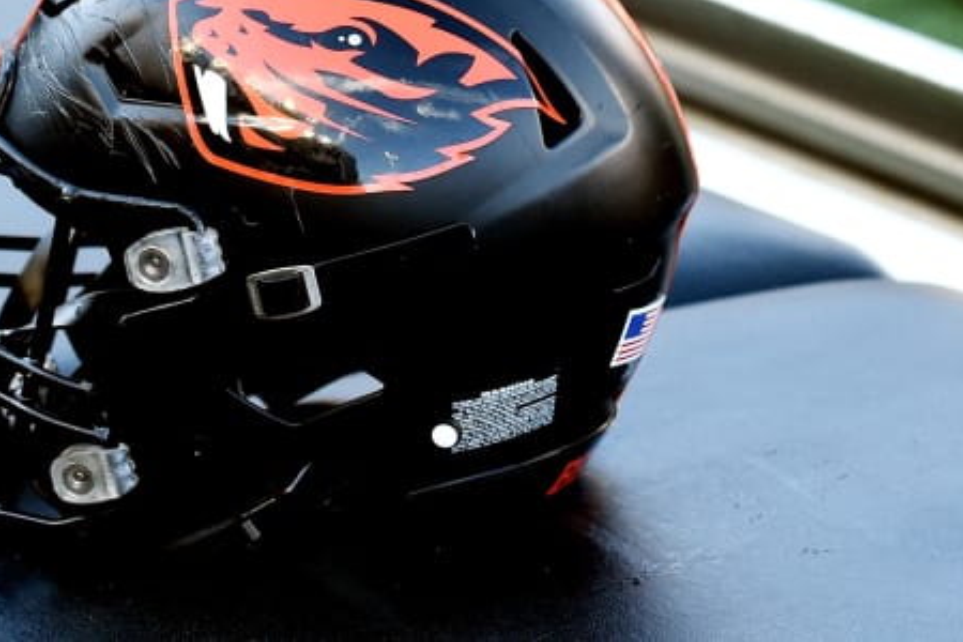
[request] the depth at the black football helmet at x=285, y=223? Give it in m.
[reply] 1.2 meters
[request] How far into the scene is the white warning label sticker, counting from the camera? Give it in m.
[reply] 1.3 meters
[request] Is the beaver logo decal at x=339, y=80 less than 0.7 meters away from where the picture was taken? (yes/no)
[reply] No
